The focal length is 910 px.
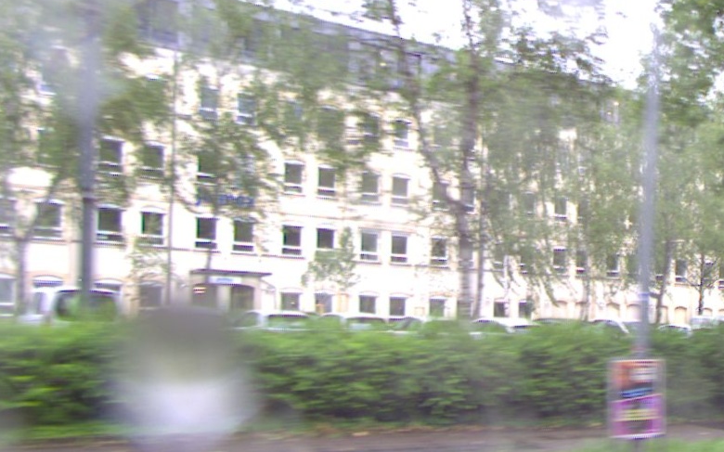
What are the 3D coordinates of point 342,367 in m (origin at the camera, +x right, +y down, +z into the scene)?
(-0.25, 1.92, 13.27)

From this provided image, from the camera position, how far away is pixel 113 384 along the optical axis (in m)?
12.6

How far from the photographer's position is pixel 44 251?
53038 mm

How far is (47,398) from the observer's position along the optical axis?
1290cm

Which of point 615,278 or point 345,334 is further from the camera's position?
point 615,278

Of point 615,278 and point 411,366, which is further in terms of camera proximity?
point 615,278

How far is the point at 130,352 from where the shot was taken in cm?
1281

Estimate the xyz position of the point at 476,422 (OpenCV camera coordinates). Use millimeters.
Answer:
(1722, 2884, 13841)

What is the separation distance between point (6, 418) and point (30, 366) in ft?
2.22

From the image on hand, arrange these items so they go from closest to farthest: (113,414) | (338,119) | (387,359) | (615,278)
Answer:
(113,414)
(387,359)
(338,119)
(615,278)

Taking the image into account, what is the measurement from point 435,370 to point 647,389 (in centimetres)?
439

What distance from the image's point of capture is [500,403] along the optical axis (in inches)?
555

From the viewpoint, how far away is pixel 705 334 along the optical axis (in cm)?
1554

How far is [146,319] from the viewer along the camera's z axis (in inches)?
513

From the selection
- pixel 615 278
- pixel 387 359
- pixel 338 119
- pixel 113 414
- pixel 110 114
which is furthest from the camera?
pixel 615 278

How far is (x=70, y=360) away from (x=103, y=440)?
104cm

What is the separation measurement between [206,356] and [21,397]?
2144 millimetres

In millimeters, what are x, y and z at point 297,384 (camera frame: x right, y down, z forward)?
(-863, 2103, 13016)

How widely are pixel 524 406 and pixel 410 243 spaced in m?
47.2

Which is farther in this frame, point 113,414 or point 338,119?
point 338,119

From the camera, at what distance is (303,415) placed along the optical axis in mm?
13182

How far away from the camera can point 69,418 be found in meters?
12.4

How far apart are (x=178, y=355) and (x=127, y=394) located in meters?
0.76
